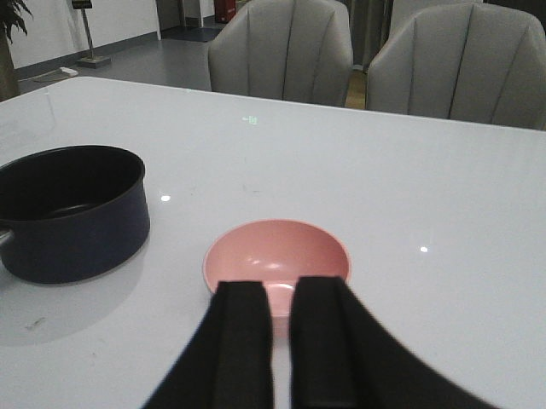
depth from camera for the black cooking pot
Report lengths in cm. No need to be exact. About 40 centimeters.
